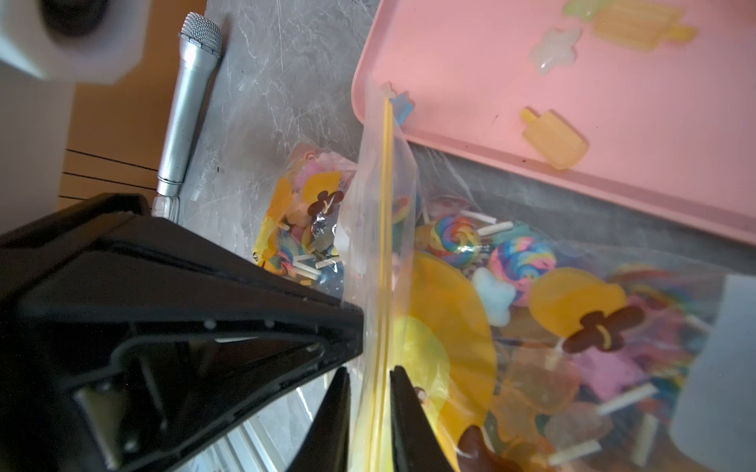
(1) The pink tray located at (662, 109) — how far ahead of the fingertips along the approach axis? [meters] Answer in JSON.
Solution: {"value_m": 0.059}
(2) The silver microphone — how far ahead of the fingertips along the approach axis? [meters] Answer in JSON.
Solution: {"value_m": 0.337}
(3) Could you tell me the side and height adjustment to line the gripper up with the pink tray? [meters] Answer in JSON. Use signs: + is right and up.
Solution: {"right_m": 0.122, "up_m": 0.081}
